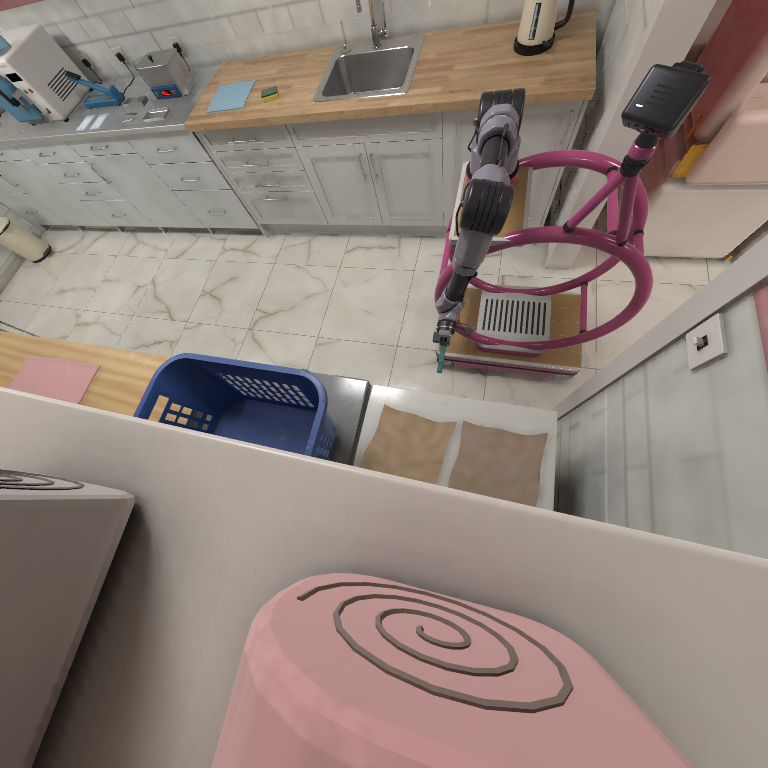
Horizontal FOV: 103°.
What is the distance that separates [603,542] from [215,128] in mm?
2558

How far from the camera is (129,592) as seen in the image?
5.03 inches

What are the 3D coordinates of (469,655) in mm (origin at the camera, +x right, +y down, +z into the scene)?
(19, 60, 66)

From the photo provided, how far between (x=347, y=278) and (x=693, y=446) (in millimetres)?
2184

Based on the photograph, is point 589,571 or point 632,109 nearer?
point 589,571

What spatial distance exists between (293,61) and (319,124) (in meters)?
0.56

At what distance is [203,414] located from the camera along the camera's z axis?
1069mm

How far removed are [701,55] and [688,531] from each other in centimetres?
222.7

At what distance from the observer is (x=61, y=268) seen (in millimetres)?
3092

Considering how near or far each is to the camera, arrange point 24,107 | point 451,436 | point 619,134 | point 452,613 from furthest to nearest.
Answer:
1. point 24,107
2. point 619,134
3. point 451,436
4. point 452,613

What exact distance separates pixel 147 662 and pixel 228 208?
301.9 cm

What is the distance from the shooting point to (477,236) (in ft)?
2.48

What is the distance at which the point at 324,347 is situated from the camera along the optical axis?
2.17m

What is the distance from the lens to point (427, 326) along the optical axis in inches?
81.45

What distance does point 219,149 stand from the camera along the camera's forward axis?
1968mm

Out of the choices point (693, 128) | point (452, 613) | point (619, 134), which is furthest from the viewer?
point (693, 128)

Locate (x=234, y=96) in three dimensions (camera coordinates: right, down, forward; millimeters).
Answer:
(-900, -1731, 1815)

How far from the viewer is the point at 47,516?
0.10m

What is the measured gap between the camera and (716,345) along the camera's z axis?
551 millimetres

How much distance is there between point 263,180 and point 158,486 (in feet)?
8.49

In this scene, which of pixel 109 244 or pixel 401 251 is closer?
pixel 401 251

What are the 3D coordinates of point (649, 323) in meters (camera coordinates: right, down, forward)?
(1.582, -0.360, 1.796)

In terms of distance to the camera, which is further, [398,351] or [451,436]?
[398,351]
